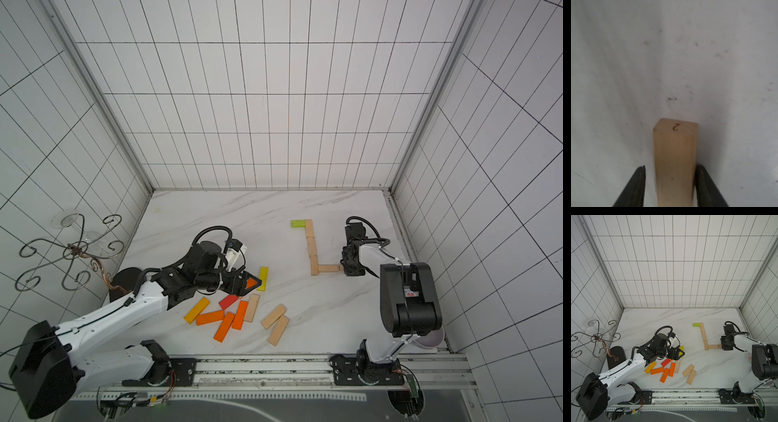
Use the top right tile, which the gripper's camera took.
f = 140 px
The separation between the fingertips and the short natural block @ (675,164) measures 21 mm.
